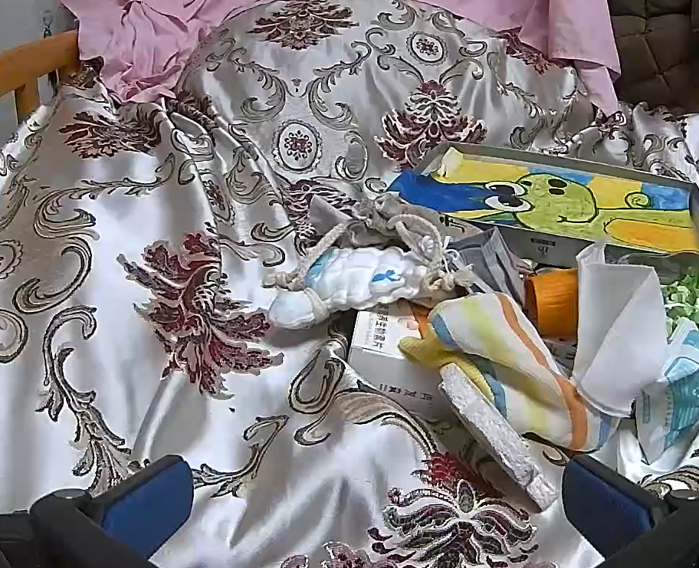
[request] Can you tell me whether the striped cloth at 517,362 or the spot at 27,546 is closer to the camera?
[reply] The spot at 27,546
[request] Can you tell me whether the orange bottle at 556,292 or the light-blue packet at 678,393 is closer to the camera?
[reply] The light-blue packet
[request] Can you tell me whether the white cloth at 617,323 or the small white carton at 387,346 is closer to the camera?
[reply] The white cloth
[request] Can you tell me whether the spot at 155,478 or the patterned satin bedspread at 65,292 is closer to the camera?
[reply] The spot at 155,478
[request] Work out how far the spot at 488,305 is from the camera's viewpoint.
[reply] 309 millimetres
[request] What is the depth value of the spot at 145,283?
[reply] 360 millimetres
